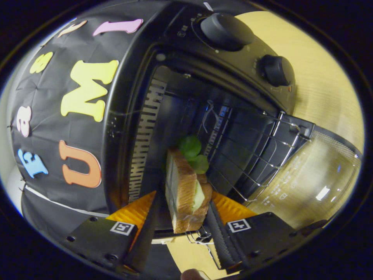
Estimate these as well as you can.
Can you tell if the point at (216, 216) is more than 4 cm away from the camera? -> yes
Estimate the real-world distance between the point at (186, 65) and the point at (191, 219). I need it in cm. Just the number. -> 14.6
Estimate the true distance between the point at (273, 75) and the point at (216, 216). I need it in cm. Just the number. -> 13.6
Figure out whether the point at (217, 83) or the point at (191, 219) is nearer the camera. -> point at (217, 83)
For this image, determine the depth of the point at (262, 97). I need it in cm. Just the number. -> 9.2
Camera distance of the point at (186, 65) in cm? Just the number. -> 6.2
Depth of the point at (179, 56) from the viewer in cm? Just the number. -> 5.6
What's the range from the camera to the point at (273, 75) in cm? Just the number. -> 6.7
